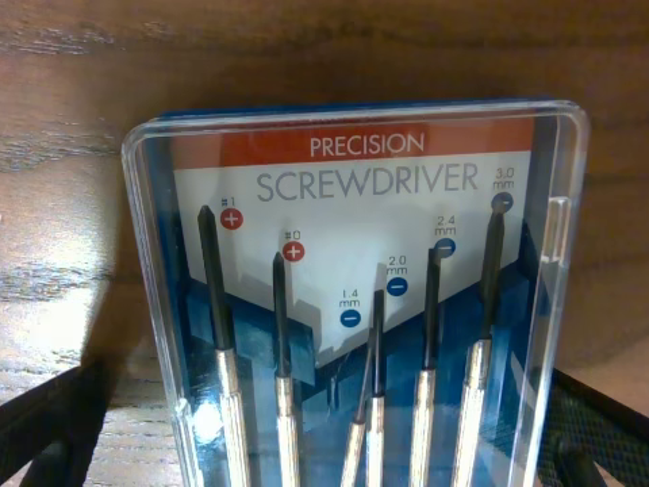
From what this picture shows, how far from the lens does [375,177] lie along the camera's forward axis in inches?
3.01

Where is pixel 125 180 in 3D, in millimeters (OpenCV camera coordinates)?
(-37, -12, 80)

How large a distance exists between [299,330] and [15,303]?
0.193 feet

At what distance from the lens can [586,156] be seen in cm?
8.5

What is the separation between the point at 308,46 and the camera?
7.5 centimetres

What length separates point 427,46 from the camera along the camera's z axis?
76mm

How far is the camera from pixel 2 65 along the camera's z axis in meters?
0.072

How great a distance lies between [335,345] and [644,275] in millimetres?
67

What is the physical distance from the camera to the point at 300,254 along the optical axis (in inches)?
3.15

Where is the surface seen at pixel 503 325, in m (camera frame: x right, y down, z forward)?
(0.034, 0.016, 0.086)

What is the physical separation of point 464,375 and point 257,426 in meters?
0.043

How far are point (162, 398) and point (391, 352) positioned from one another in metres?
0.052

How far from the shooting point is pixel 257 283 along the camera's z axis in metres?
0.081

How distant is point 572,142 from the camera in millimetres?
78

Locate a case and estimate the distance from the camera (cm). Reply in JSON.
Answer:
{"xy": [354, 244], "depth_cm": 8.0}
